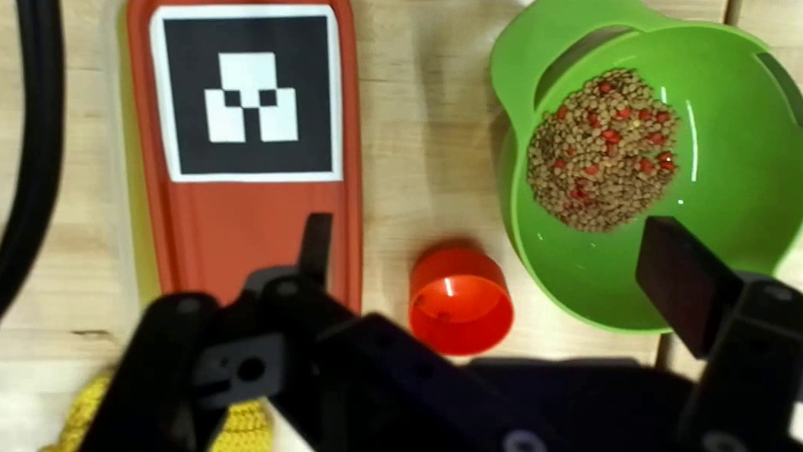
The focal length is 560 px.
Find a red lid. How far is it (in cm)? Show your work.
Position in the image: (462, 312)
Edges: (461, 247), (461, 354)
Apparent size = 354 − 247 = 107 px
Real size ≈ 7.9 cm
Depth = focal length × real size / apparent size = 560 × 7.9 / 107 = 41.3 cm
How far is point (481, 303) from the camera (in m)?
0.41
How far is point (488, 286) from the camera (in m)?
0.41
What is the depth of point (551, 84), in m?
0.29
